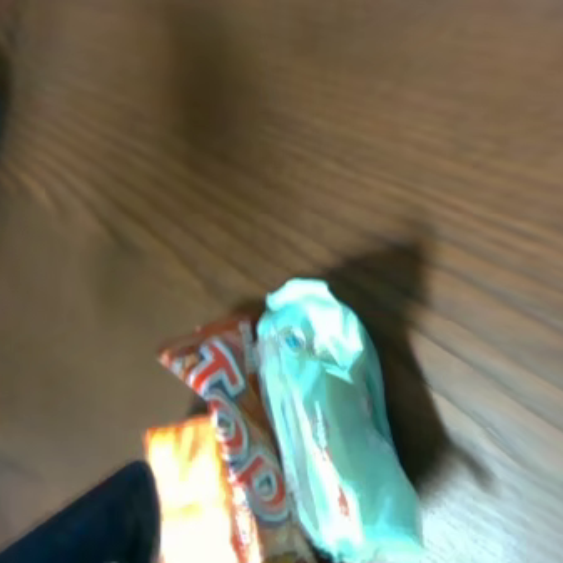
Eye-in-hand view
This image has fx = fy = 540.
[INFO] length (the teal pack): 0.116 m.
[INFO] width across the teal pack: 0.048 m.
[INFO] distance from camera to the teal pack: 0.222 m.
